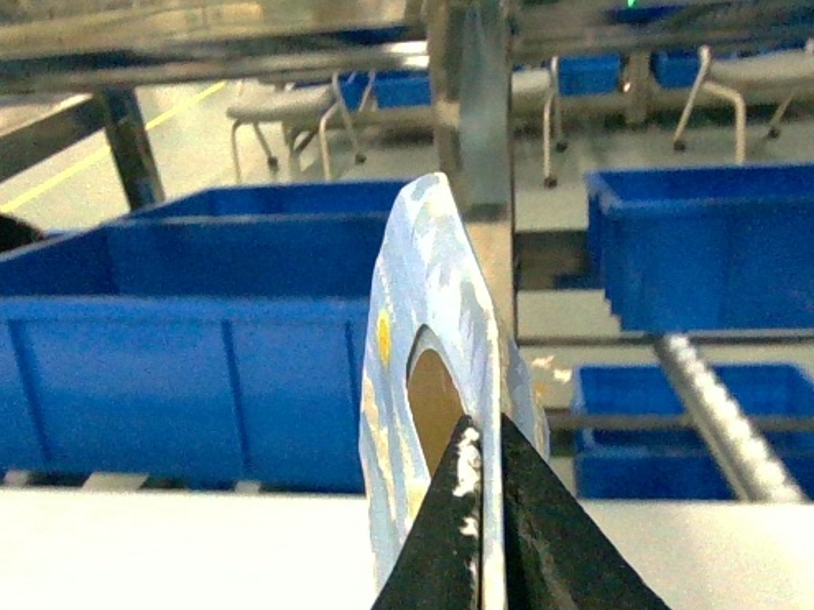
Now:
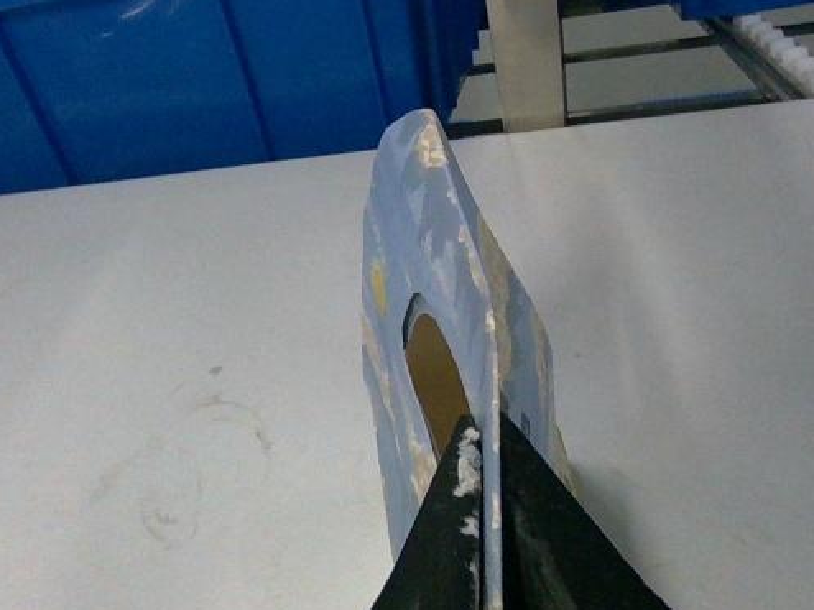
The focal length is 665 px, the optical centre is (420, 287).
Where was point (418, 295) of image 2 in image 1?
moved
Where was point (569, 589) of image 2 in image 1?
on the gripper
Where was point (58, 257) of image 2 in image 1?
[29, 569]
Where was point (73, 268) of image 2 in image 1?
[43, 586]
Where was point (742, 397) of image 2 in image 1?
out of view
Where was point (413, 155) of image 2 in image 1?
moved
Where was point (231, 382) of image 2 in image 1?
out of view
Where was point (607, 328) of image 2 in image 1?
out of view
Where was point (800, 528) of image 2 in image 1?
out of view
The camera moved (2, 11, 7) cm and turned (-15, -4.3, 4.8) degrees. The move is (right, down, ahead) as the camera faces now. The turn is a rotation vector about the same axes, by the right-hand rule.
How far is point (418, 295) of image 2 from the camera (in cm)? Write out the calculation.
Match in image 1: it moved, so can't triangulate
Estimated depth ≈ 12.5 cm
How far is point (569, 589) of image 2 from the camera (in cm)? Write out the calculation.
Match in image 1: it moves with the camera, so can't triangulate
Estimated depth ≈ 6.6 cm
